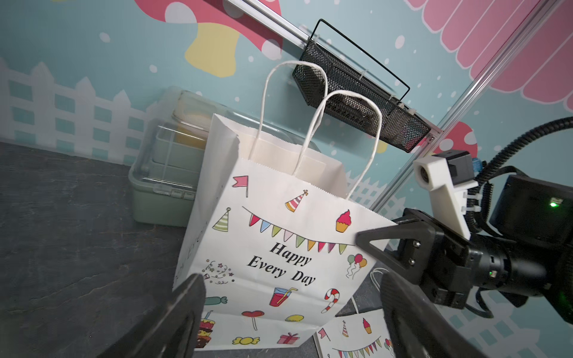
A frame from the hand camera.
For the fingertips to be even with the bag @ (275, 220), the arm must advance 4 inches.
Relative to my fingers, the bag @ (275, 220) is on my left.
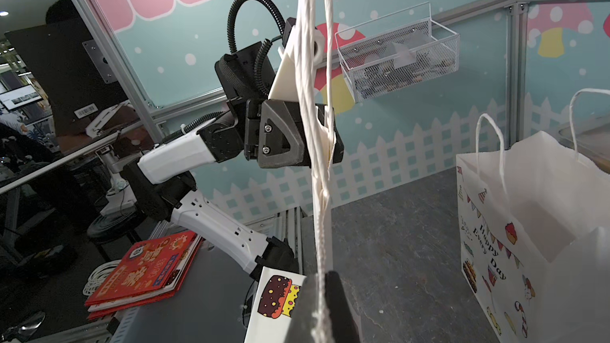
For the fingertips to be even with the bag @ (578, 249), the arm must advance 6 inches.
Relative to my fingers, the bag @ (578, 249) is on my right.
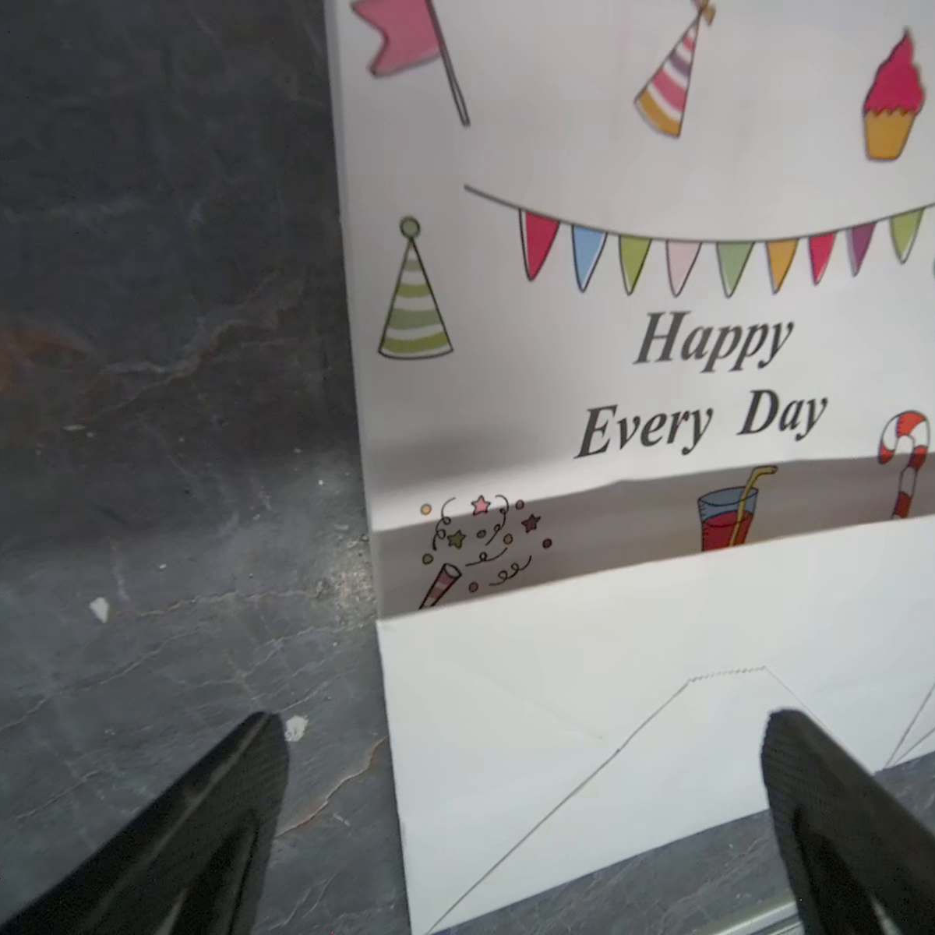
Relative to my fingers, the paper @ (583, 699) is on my right.
